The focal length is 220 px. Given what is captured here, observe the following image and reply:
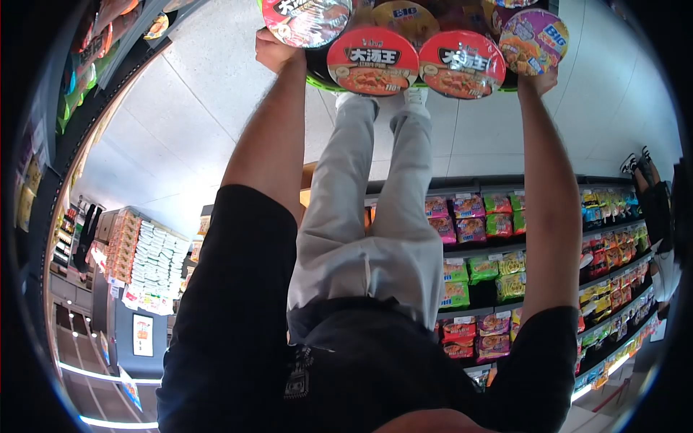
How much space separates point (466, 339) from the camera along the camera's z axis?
1.043m

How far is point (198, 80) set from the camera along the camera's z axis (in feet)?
2.343

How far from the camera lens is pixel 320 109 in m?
0.951

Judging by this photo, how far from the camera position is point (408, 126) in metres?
0.749

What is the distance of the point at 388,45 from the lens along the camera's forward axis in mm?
258

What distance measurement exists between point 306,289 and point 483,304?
1193 mm

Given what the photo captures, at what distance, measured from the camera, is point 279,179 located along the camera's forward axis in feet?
0.698

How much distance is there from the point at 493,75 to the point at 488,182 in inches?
50.07

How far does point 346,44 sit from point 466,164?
1243 millimetres

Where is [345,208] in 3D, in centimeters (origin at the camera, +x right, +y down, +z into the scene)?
(-1.6, -1.2, 54.5)

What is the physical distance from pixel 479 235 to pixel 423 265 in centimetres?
99.5

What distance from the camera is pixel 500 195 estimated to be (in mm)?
1260

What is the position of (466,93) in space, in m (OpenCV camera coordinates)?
(0.201, -0.209, 0.309)

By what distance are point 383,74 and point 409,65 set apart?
1.91 inches

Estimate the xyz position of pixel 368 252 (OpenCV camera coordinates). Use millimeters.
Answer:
(38, 90, 497)

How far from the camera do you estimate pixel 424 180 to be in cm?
61.7

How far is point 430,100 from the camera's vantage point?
2.783ft
